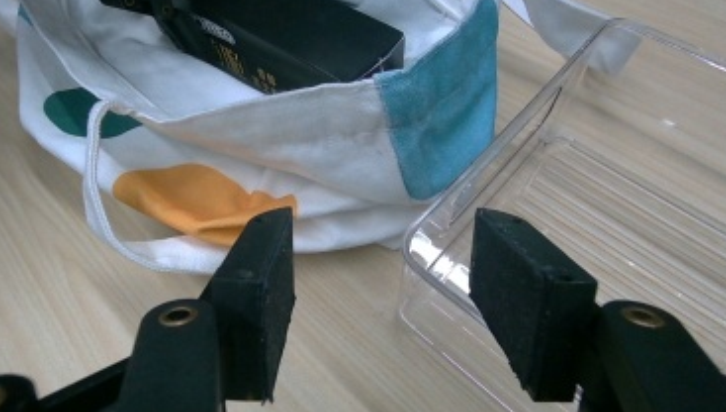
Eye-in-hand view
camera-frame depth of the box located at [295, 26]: 23.0 cm.
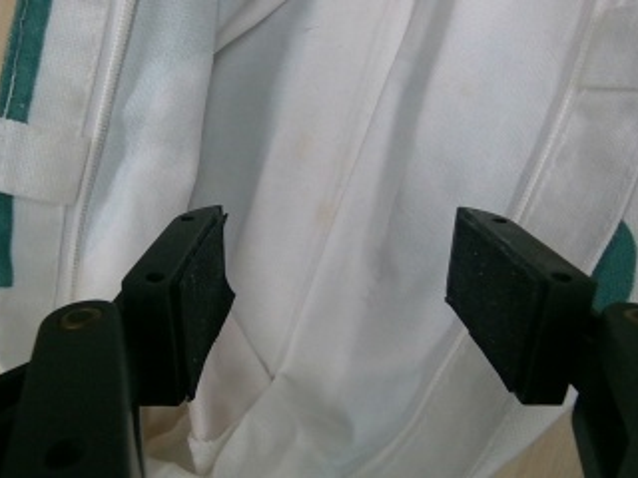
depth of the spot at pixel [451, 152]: 15.8 cm.
